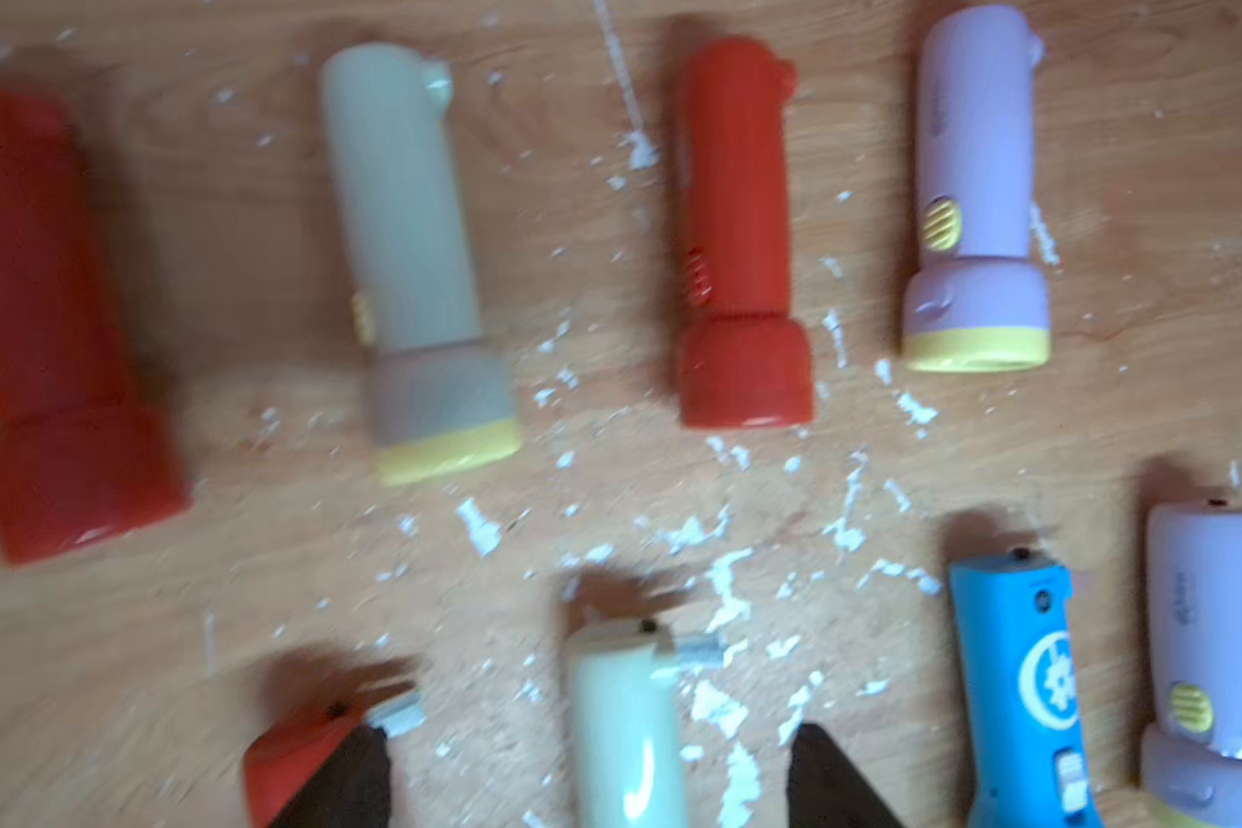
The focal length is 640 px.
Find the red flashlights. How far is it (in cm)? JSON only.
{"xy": [736, 238], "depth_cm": 20.8}
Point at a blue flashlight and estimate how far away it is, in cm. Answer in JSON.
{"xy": [1033, 730], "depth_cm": 22.9}
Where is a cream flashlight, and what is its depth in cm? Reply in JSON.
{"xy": [622, 782], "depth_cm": 20.4}
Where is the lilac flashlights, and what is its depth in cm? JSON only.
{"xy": [978, 190], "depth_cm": 22.7}
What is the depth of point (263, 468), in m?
0.213
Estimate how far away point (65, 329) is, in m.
0.174
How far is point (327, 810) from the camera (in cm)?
7.9
